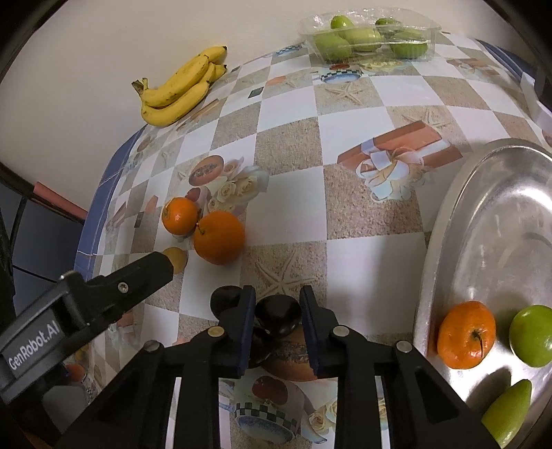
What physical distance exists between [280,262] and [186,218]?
98mm

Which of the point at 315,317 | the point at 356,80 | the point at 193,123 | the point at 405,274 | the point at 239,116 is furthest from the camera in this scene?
the point at 193,123

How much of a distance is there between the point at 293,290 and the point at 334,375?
0.077 metres

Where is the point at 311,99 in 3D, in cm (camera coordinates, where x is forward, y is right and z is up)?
(18.8, 3.9, 14.6)

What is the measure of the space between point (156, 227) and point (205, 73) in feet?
0.983

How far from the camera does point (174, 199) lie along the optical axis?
0.183 meters

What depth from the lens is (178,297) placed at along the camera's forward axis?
0.181 meters

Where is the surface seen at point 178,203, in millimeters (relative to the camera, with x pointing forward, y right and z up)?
(181, -89, 32)

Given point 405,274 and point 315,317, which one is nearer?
point 315,317

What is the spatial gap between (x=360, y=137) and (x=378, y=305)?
0.129 meters

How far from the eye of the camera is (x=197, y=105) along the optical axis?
323 mm

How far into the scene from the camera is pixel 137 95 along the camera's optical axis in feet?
1.198

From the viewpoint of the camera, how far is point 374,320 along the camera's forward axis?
109mm

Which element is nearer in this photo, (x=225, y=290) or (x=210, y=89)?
(x=225, y=290)

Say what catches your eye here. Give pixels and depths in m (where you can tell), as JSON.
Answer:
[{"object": "steel tray", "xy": [459, 221]}, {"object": "dark plum", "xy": [278, 314], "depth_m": 0.116}, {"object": "desk", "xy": [293, 221], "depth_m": 0.154}, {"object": "mandarin", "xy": [466, 335]}]

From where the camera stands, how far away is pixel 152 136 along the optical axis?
1.222ft

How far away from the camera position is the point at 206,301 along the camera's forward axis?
0.165 metres

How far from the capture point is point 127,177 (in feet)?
1.156
